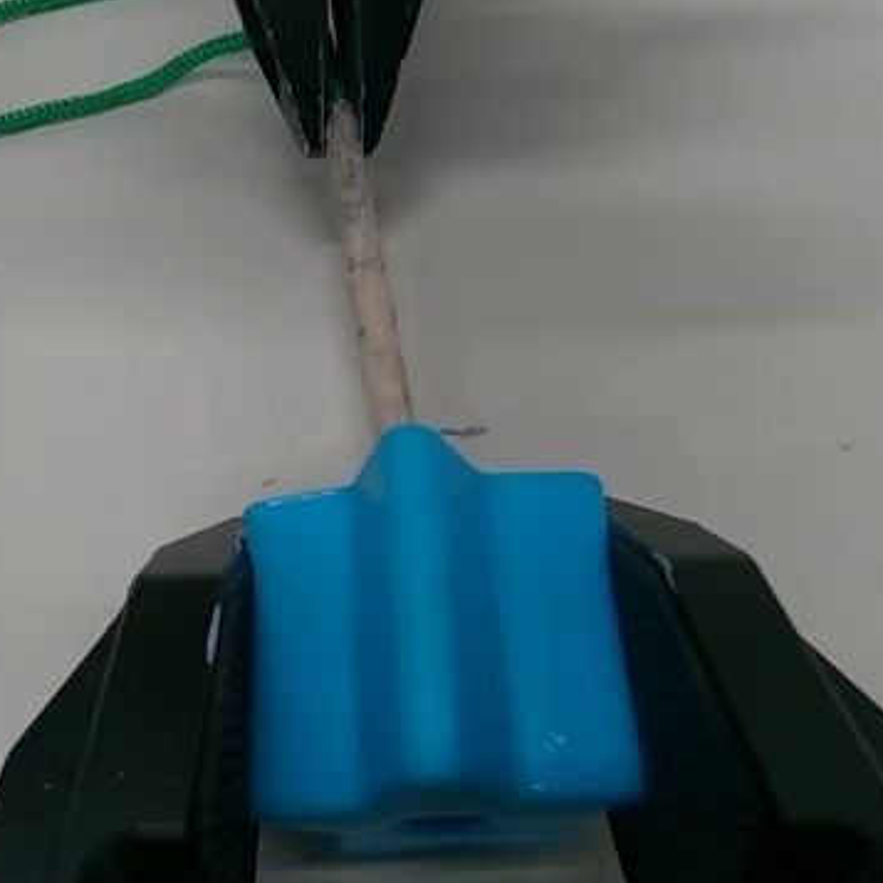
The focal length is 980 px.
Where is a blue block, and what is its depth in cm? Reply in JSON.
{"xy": [439, 691], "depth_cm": 7.0}
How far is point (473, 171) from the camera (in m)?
0.12
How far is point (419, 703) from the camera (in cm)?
7.0
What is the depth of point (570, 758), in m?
0.07
